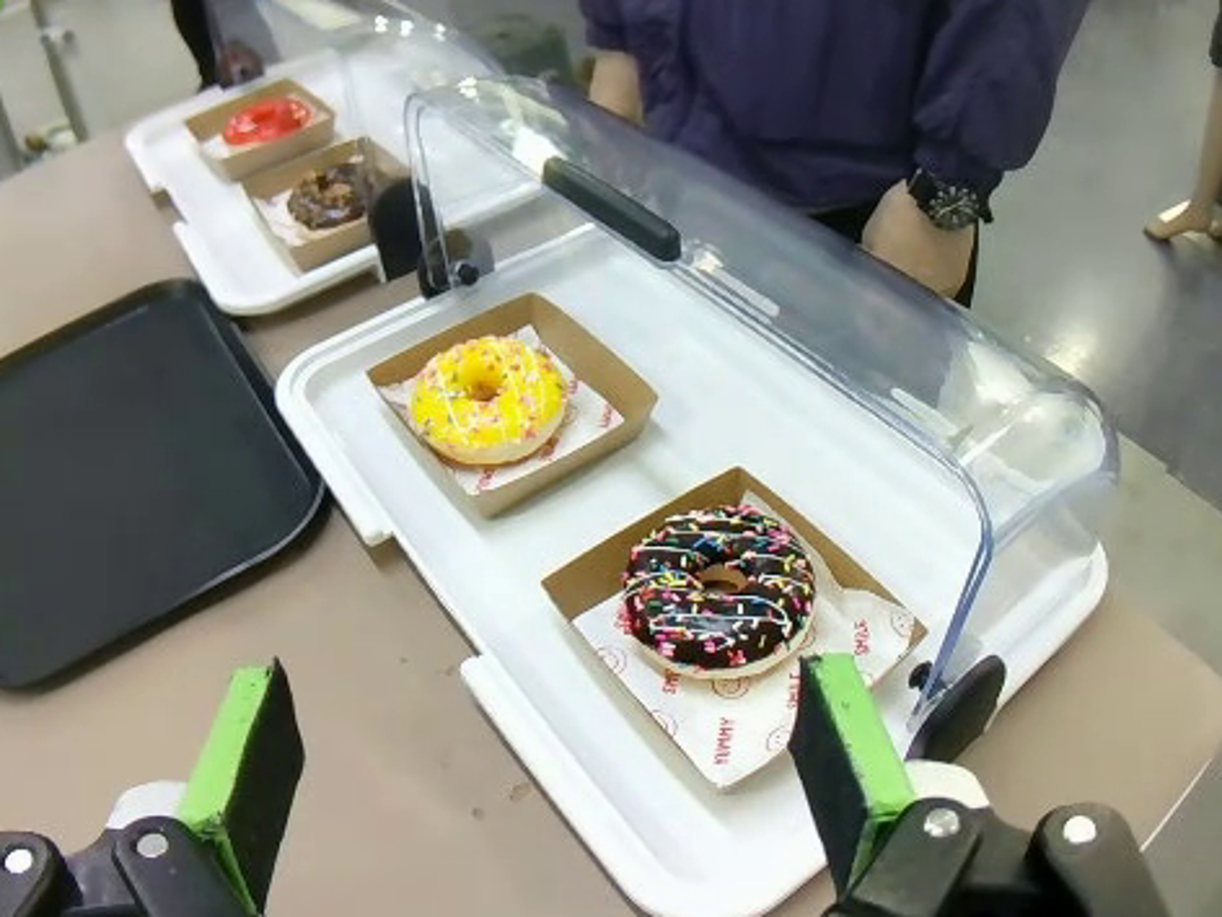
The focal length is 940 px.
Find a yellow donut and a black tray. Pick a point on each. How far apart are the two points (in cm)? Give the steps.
Yellow donut: pixel (490, 397), depth ~ 56.0 cm
Black tray: pixel (122, 470), depth ~ 57.7 cm
Gap across the image ~ 26.3 cm
Depth gap = 57.7 - 56.0 = 1.7 cm
Total distance = sqrt(gap across the image**2 + depth gap**2) = sqrt(26.3**2 + 1.7**2) = 26.4 cm
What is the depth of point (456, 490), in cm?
52.7
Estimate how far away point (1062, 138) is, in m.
2.487
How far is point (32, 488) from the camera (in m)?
0.570
